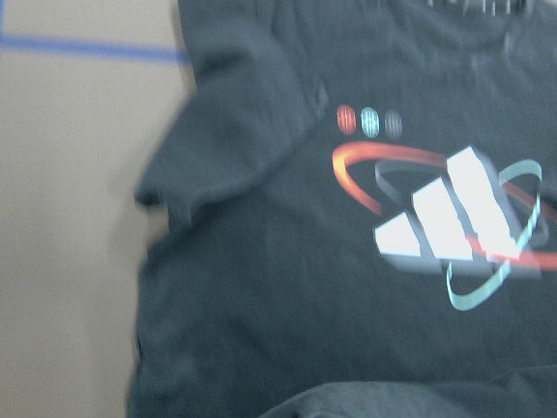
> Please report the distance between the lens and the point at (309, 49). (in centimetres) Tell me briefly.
Relative to the camera, the point at (309, 49) sits at a depth of 41.1 centimeters.
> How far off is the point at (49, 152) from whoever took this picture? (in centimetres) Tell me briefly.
In this image, the depth of the point at (49, 152) is roughly 34.2 centimeters.
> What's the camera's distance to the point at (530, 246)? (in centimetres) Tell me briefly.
In this image, the depth of the point at (530, 246) is roughly 42.5 centimeters.
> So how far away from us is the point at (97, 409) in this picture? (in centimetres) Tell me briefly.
The point at (97, 409) sits 31.2 centimeters from the camera.
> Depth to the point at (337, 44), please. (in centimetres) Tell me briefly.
From the lens, the point at (337, 44) is about 41.9 centimeters away.
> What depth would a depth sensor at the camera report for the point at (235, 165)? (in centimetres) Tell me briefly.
The depth of the point at (235, 165) is 36.2 centimeters.
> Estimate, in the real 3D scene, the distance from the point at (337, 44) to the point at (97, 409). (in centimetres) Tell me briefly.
The distance separating the point at (337, 44) and the point at (97, 409) is roughly 36.0 centimeters.
